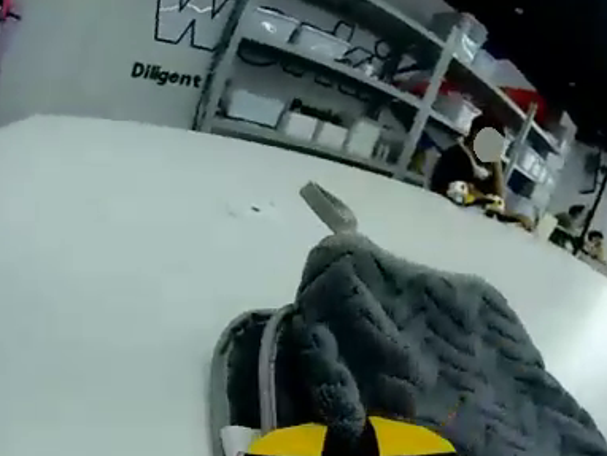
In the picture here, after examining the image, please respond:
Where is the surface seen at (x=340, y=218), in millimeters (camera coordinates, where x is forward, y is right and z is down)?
(151, 17, -4)

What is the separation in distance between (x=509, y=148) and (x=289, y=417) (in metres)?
3.835

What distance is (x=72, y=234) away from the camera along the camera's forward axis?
0.212m

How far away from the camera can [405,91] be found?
2.816m

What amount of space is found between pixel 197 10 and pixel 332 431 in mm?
2594

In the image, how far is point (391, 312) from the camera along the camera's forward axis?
14.0 centimetres

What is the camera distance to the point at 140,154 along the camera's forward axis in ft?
1.578

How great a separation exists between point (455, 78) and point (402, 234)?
3158 mm

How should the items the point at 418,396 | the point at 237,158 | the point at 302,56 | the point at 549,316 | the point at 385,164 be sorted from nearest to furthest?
the point at 418,396 < the point at 549,316 < the point at 237,158 < the point at 302,56 < the point at 385,164

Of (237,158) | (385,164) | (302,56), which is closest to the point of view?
(237,158)

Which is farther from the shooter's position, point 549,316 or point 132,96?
point 132,96

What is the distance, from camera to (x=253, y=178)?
0.521m

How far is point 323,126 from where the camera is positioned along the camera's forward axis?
241.4 centimetres

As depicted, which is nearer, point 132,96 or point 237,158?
point 237,158

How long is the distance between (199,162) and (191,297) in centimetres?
37.7

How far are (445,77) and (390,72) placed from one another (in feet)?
2.321

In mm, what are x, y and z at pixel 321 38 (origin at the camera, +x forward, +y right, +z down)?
(2133, 87, -1353)

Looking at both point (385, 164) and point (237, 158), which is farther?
point (385, 164)

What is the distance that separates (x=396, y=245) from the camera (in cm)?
41.6

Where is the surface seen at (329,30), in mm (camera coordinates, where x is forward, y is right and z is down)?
(2409, 159, -1614)

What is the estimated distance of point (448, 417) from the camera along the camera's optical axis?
0.108 m

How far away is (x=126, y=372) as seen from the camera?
0.406 ft

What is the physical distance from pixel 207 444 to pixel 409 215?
23.69 inches
